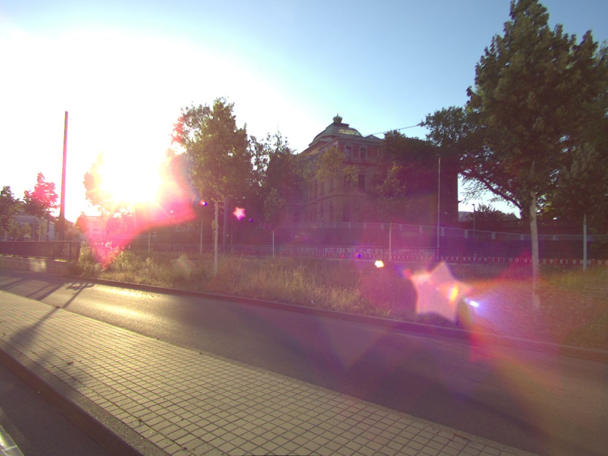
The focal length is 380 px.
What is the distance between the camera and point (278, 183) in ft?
165

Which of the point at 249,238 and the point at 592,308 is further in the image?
the point at 249,238

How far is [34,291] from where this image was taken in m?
11.6

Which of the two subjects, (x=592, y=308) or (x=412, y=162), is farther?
(x=412, y=162)

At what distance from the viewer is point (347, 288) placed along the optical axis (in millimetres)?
9895

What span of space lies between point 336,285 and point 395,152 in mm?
48900

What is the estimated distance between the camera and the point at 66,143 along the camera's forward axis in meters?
24.2

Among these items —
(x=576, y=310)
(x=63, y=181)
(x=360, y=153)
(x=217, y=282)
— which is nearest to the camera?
(x=576, y=310)

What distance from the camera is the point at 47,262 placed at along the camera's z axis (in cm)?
1929

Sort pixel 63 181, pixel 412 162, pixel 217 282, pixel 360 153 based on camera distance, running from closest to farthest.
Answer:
pixel 217 282, pixel 63 181, pixel 412 162, pixel 360 153

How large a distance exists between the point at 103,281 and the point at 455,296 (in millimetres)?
12072

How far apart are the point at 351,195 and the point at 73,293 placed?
4630cm

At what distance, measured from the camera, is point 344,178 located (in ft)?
179

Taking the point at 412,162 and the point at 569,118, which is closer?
the point at 569,118

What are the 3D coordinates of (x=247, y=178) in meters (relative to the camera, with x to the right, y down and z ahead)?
(-2.19, -1.86, 14.61)

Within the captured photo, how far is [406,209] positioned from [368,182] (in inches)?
1773

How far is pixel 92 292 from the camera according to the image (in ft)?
37.2

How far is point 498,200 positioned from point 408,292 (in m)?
60.3

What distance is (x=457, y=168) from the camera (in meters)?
54.4

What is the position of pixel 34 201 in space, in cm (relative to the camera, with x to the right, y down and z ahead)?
(-1925, -183, 2589)

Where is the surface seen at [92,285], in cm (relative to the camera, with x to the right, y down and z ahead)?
(-780, 205, 1348)

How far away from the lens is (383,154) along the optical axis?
57824mm

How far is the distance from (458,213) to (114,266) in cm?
6921
